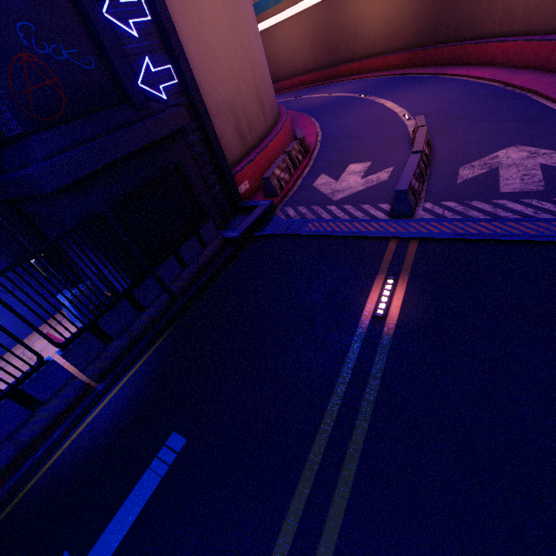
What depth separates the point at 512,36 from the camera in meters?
16.2

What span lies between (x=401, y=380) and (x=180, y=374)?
429 cm

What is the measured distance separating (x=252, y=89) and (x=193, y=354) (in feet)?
42.7

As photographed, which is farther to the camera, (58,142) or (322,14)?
(322,14)

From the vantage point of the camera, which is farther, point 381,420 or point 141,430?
point 141,430

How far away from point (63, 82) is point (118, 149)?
167 centimetres

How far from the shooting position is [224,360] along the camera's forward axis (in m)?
5.80

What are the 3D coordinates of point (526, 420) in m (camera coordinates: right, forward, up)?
(3.23, 3.62, -1.85)

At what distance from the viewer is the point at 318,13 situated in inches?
1304

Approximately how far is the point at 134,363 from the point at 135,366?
11 cm

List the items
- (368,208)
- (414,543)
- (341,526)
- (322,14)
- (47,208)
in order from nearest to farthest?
(414,543) < (341,526) < (47,208) < (368,208) < (322,14)

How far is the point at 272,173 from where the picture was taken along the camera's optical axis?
1114cm

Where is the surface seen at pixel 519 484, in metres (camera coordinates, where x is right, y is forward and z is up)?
(2.76, 3.19, -2.37)

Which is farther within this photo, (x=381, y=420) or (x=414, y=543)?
(x=381, y=420)

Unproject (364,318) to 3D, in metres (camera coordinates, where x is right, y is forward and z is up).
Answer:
(1.74, 5.60, -0.81)

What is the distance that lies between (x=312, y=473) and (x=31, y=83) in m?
8.91

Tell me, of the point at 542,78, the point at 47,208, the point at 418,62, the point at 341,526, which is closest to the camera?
the point at 341,526

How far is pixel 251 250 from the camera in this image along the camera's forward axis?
8.92m

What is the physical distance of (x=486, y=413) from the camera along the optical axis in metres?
3.79

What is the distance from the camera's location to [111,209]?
6891 millimetres

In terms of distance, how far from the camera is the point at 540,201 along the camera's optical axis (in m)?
6.76

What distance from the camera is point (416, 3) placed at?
2331cm

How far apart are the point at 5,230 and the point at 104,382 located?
5580mm
